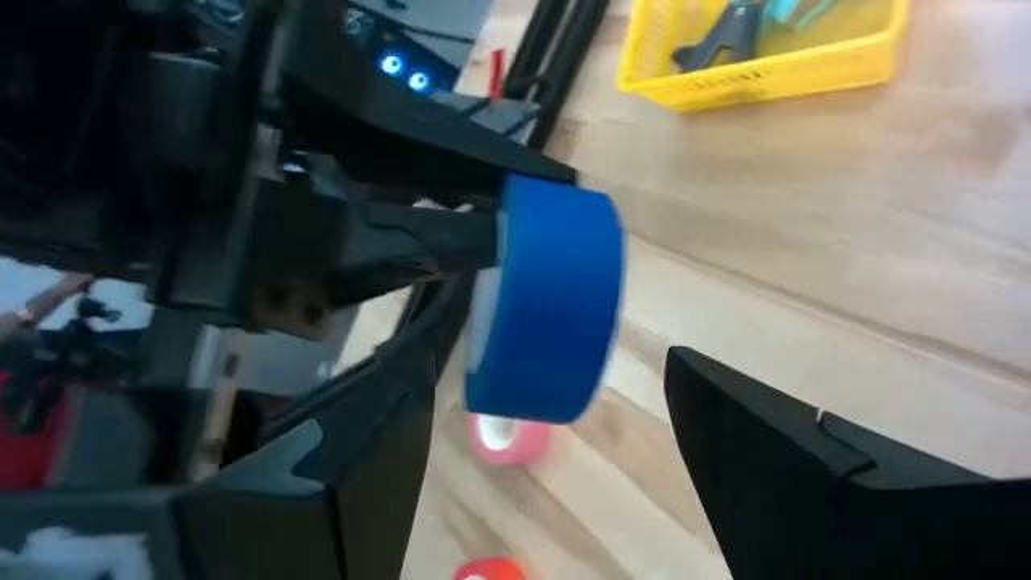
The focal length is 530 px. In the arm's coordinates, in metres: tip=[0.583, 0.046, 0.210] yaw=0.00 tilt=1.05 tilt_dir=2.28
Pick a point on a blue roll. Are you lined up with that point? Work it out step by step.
Blue roll: pixel (546, 297)
Where the gripper would land if lowered vertically: (563, 377)
Offset right in the picture ≈ 0.007 m, ignoring height (the point only appears left of the landing spot because of the viewpoint)
Offset up in the picture ≈ 0.013 m
Picture right, in the arm's axes = (cos(yaw), sin(yaw)) = (cos(0.00), sin(0.00)) = (1.000, 0.000)
Picture up, in the arm's axes = (-sin(yaw), cos(yaw)) = (0.000, 1.000)
Move = offset right * picture right + offset up * picture up = 0.007 * (1.000, 0.000) + 0.013 * (0.000, 1.000) = (0.007, 0.013) m
Target = tip + move = (0.583, 0.046) + (0.007, 0.013) = (0.590, 0.059) m
Length of the move = sqrt(0.007^2 + 0.013^2) = 0.015 m
Lined up (within 0.02 m)? 0.015 < 0.02, so yes
